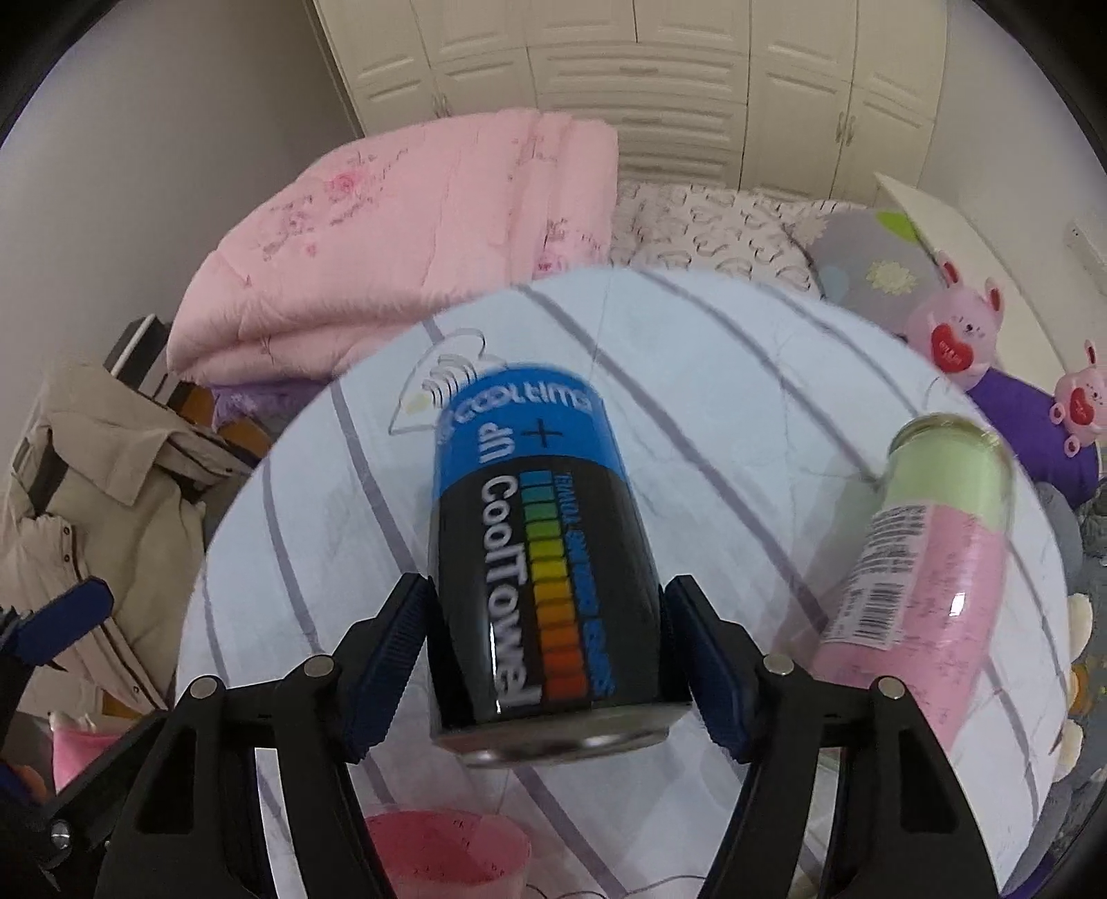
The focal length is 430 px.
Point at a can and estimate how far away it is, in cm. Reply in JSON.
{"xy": [547, 641], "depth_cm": 8.3}
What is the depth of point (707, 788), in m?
0.116
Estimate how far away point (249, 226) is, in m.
0.669
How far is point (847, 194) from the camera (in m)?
1.103
